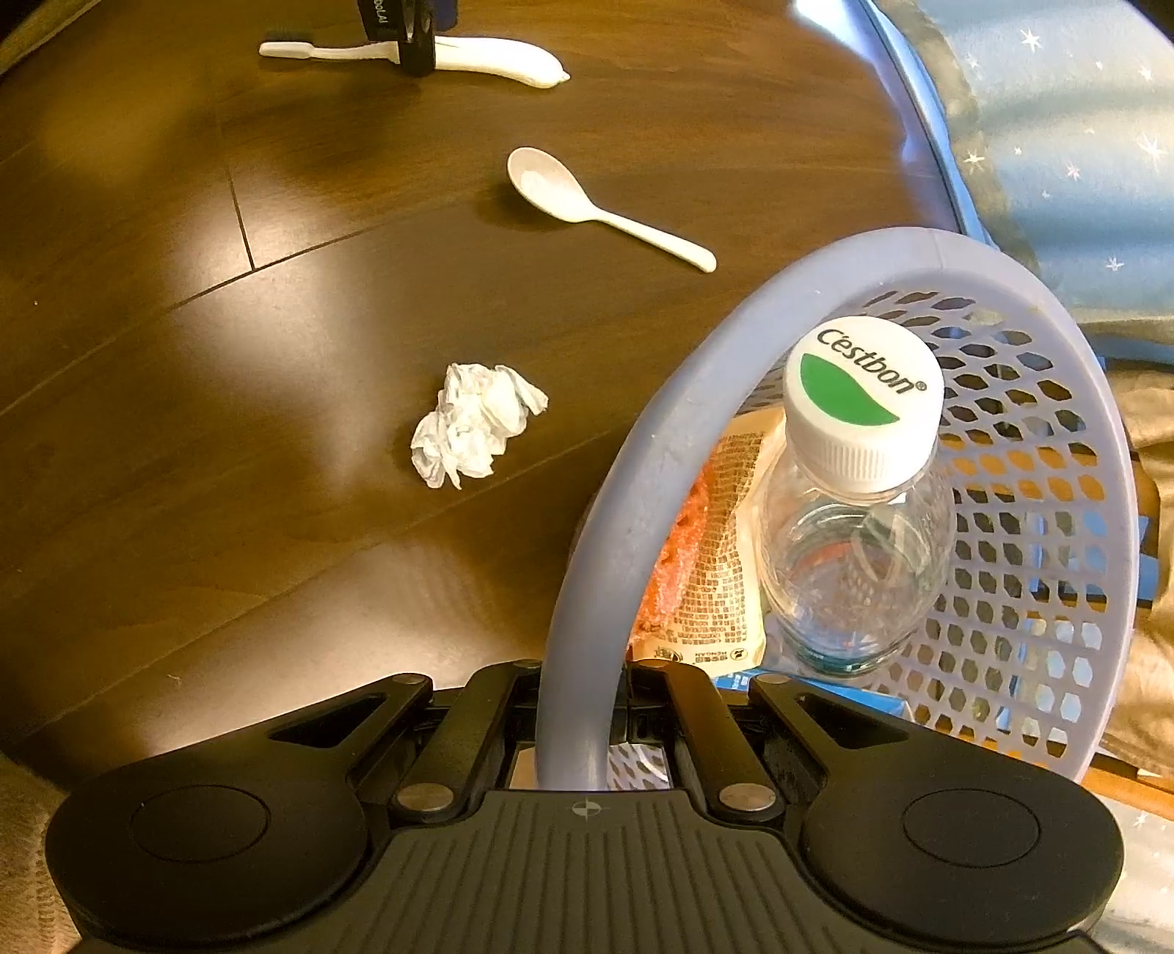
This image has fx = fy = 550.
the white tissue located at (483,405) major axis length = 6.3 centimeters
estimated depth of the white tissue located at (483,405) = 23.8 centimeters
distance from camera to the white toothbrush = 22.7 centimeters
